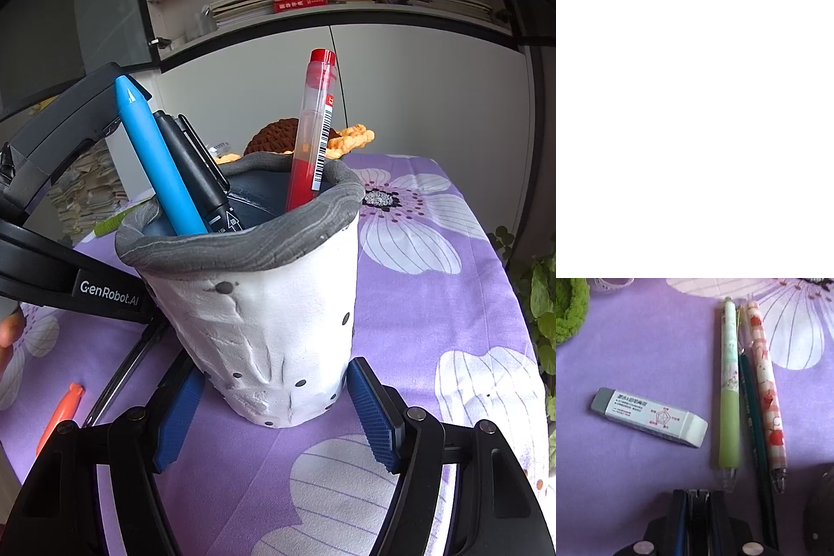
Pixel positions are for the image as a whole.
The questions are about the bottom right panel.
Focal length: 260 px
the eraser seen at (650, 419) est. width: 1.6 centimetres
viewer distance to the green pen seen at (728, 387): 14.2 centimetres
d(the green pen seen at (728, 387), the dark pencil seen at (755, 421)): 2.4 centimetres
